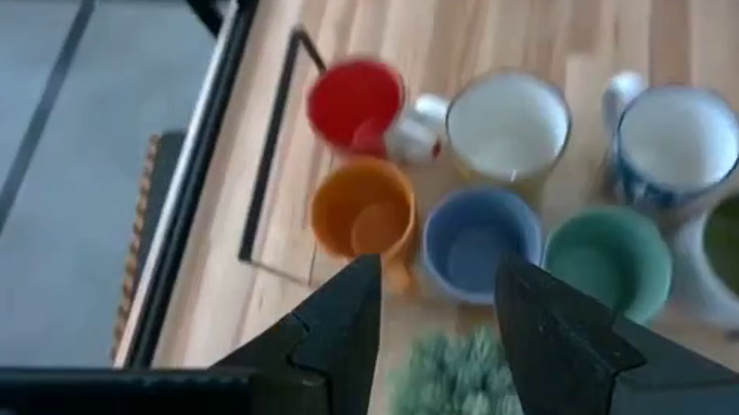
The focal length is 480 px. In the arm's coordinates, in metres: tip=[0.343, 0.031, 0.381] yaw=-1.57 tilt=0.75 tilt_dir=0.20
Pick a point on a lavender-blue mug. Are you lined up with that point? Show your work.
Lavender-blue mug: pixel (481, 225)
Spot straight below the gripper: (484, 350)
Gap right in the picture ≈ 0.004 m
Gap up in the picture ≈ 0.111 m
Picture right, in the arm's axes = (cos(yaw), sin(yaw)) = (cos(-1.57), sin(-1.57)) = (0.001, -1.000)
Picture up, in the arm's axes = (-sin(yaw), cos(yaw)) = (1.000, 0.001)
Move = gap right * picture right + gap up * picture up = 0.004 * (0.001, -1.000) + 0.111 * (1.000, 0.001) = (0.111, -0.004) m
New position = tip + move = (0.343, 0.031) + (0.111, -0.004) = (0.454, 0.027) m
Distance to move = sqrt(0.111^2 + (-0.004)^2) = 0.111 m
Lined up (within 0.02 m)? 0.111 >= 0.02, so no
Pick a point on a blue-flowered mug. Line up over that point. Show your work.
Blue-flowered mug: pixel (674, 125)
Spot straight below the gripper: (484, 350)
Gap right in the picture ≈ 0.151 m
Gap up in the picture ≈ 0.153 m
Picture right, in the arm's axes = (cos(yaw), sin(yaw)) = (cos(-1.57), sin(-1.57)) = (0.001, -1.000)
Picture up, in the arm's axes = (-sin(yaw), cos(yaw)) = (1.000, 0.001)
Move = gap right * picture right + gap up * picture up = 0.151 * (0.001, -1.000) + 0.153 * (1.000, 0.001) = (0.153, -0.151) m
New position = tip + move = (0.343, 0.031) + (0.153, -0.151) = (0.496, -0.120) m
Distance to move = sqrt(0.153^2 + (-0.151)^2) = 0.215 m
Lined up to begin with (within 0.02 m)? 0.215 >= 0.02, so no
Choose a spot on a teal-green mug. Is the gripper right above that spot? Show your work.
Teal-green mug: pixel (608, 252)
Spot straight below the gripper: (484, 350)
Gap right in the picture ≈ 0.111 m
Gap up in the picture ≈ 0.083 m
Picture right, in the arm's axes = (cos(yaw), sin(yaw)) = (cos(-1.57), sin(-1.57)) = (0.001, -1.000)
Picture up, in the arm's axes = (-sin(yaw), cos(yaw)) = (1.000, 0.001)
Move = gap right * picture right + gap up * picture up = 0.111 * (0.001, -1.000) + 0.083 * (1.000, 0.001) = (0.083, -0.111) m
New position = tip + move = (0.343, 0.031) + (0.083, -0.111) = (0.426, -0.080) m
Distance to move = sqrt(0.083^2 + (-0.111)^2) = 0.139 m
Lined up (within 0.02 m)? 0.139 >= 0.02, so no
